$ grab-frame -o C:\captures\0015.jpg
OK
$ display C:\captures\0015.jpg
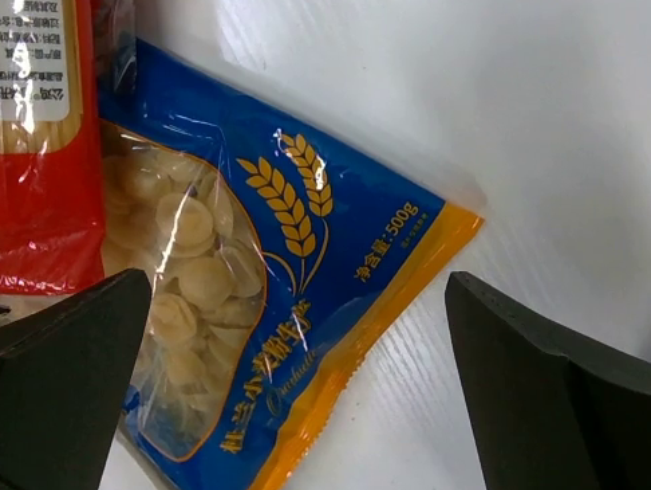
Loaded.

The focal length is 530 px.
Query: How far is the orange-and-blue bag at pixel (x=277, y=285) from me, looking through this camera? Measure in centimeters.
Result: Somewhere near 19.6 cm.
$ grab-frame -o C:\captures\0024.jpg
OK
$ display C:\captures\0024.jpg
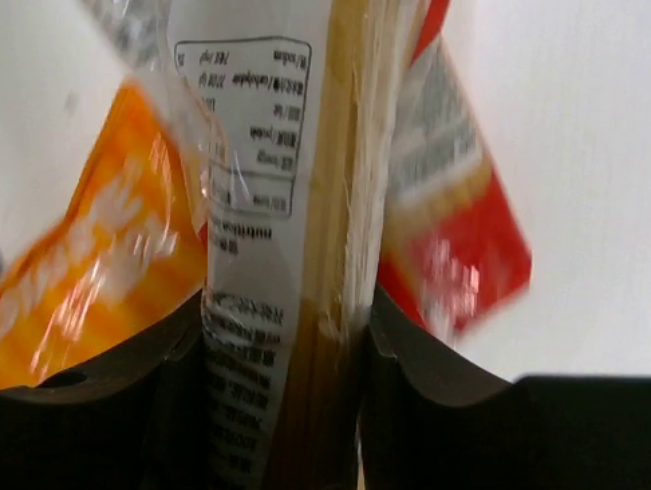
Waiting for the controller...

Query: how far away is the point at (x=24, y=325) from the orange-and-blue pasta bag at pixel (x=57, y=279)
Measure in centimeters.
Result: It comes to 2.0 cm.
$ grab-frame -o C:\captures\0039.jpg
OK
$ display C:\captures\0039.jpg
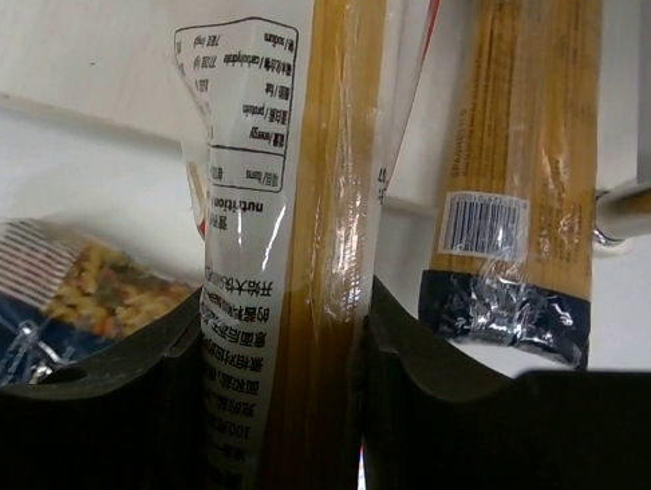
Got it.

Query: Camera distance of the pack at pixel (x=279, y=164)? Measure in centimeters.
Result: It's 9.2 cm away.
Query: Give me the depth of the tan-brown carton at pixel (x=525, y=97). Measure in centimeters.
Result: It's 23.7 cm away.
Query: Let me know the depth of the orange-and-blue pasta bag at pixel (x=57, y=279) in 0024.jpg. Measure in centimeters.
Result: Close to 16.3 cm.
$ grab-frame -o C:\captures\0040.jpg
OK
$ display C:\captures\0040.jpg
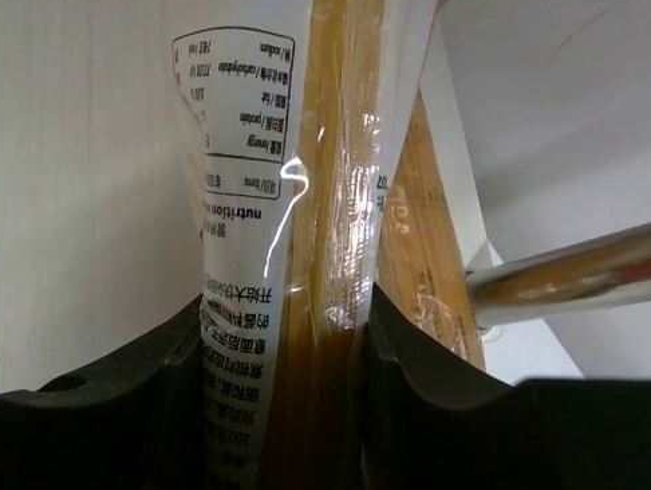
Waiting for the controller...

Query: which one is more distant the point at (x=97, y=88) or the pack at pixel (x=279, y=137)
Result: That's the point at (x=97, y=88).
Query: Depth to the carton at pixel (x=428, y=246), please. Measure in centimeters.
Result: I'd estimate 20.1 cm.
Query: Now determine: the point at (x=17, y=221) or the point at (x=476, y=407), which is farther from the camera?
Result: The farther one is the point at (x=17, y=221).
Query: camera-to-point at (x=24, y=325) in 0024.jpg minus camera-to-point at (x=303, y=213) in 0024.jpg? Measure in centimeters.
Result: About 7.6 cm.
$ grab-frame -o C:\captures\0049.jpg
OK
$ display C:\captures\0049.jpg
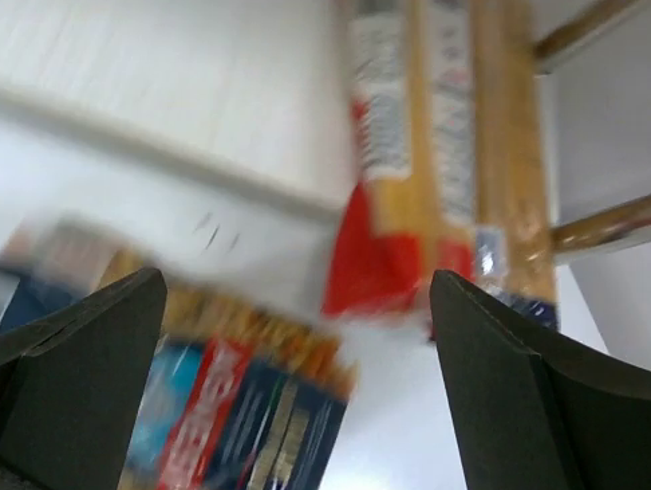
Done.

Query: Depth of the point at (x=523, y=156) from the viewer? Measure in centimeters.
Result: 32.8 cm.
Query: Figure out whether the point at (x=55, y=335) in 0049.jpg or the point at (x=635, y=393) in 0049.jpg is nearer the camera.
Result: The point at (x=635, y=393) in 0049.jpg, I think.
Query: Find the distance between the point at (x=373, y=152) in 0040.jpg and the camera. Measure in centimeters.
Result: The point at (x=373, y=152) in 0040.jpg sits about 10.3 cm away.
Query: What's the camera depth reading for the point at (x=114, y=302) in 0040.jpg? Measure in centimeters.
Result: 16.3 cm or so.
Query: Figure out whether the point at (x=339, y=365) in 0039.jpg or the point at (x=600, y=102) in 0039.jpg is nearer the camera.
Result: The point at (x=339, y=365) in 0039.jpg is closer to the camera.
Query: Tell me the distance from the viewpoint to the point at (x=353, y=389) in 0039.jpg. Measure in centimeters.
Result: Roughly 10.4 cm from the viewpoint.
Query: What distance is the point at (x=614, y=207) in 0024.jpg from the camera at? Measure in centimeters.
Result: The point at (x=614, y=207) in 0024.jpg sits about 19.5 cm away.
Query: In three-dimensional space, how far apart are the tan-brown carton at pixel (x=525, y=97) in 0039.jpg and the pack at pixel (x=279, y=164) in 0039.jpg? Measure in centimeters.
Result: They're about 18.4 cm apart.
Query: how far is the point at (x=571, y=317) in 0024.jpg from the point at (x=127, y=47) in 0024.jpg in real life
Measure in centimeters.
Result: Close to 19.4 cm.
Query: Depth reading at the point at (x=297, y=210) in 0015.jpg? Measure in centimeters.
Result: 18.5 cm, roughly.
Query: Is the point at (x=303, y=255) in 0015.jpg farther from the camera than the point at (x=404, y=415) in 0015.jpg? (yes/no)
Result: no
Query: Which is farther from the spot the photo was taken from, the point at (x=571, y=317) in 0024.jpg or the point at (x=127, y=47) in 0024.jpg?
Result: That's the point at (x=571, y=317) in 0024.jpg.
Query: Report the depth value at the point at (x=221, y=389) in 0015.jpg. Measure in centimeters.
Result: About 21.8 cm from the camera.
